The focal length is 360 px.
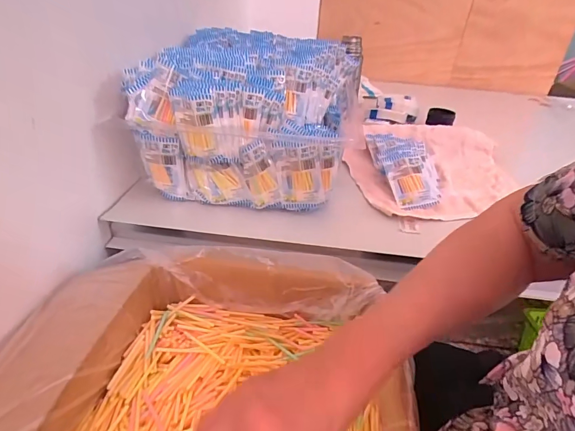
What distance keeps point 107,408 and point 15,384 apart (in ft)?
0.258

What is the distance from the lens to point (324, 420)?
238 mm

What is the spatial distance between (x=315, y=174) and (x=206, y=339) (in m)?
0.255

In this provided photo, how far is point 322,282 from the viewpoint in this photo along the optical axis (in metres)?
0.404

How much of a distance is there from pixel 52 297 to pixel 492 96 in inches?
58.48

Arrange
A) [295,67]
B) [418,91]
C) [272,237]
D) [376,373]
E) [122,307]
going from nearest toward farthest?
[376,373]
[122,307]
[272,237]
[295,67]
[418,91]

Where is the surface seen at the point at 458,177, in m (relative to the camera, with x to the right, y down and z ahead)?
(0.321, -0.072, 0.680)

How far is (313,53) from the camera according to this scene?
0.677 metres

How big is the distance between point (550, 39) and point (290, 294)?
1536mm

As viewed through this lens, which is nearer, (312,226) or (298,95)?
(312,226)

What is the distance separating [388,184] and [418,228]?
119mm

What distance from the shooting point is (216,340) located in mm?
410

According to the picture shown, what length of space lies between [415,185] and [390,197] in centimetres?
4.5

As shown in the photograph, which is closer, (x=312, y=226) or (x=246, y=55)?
(x=312, y=226)

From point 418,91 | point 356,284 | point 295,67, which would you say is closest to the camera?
point 356,284

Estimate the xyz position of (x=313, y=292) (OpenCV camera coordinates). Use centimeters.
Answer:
(2.9, 8.6, 40.7)

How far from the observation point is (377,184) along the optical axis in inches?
24.93

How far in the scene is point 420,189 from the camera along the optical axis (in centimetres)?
59.1

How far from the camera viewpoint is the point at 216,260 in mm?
408

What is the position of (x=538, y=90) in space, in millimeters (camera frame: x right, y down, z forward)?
(980, -488, 1413)

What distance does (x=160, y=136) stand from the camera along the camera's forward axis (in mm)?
495

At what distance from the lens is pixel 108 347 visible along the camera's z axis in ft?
1.103
